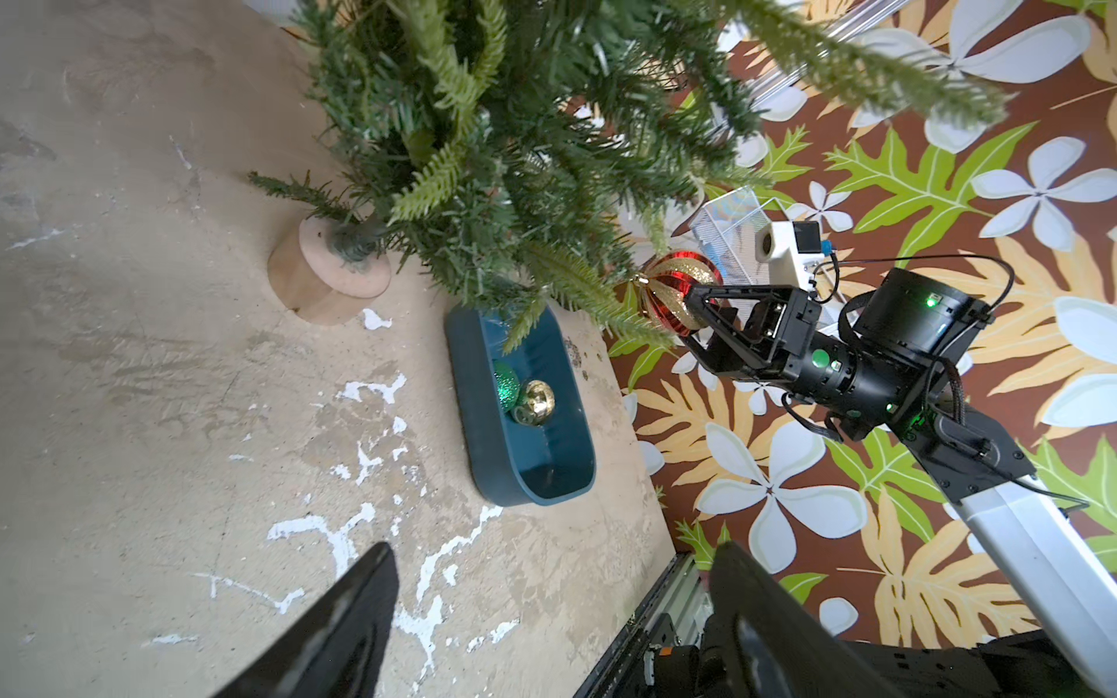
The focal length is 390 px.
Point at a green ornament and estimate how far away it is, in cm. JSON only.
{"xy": [506, 376], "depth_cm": 41.5}
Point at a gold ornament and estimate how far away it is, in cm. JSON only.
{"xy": [533, 408], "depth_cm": 45.8}
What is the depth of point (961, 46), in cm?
62.1
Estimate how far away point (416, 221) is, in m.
0.203
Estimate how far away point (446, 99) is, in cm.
15.1
